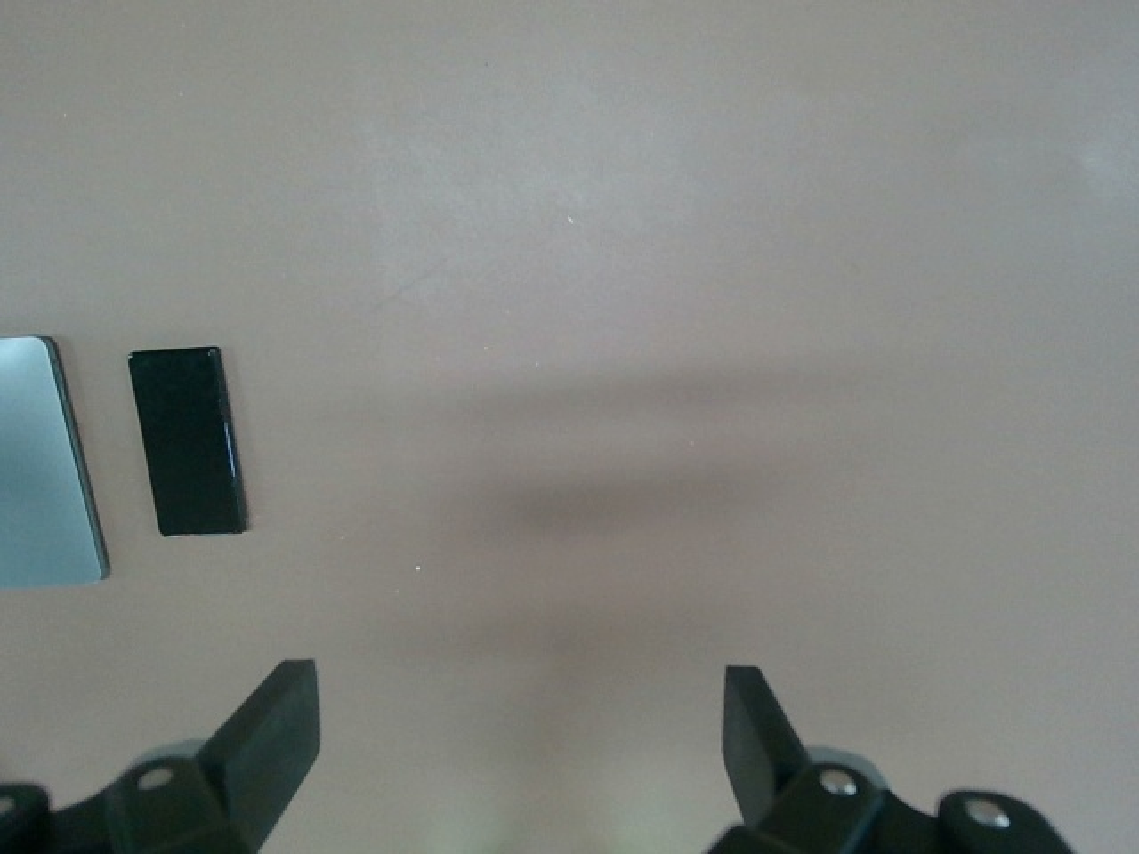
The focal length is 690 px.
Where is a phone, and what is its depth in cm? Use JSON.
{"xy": [180, 383], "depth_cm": 55.2}
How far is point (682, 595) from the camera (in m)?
0.597
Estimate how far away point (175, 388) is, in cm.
55.3
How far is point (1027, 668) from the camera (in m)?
0.613
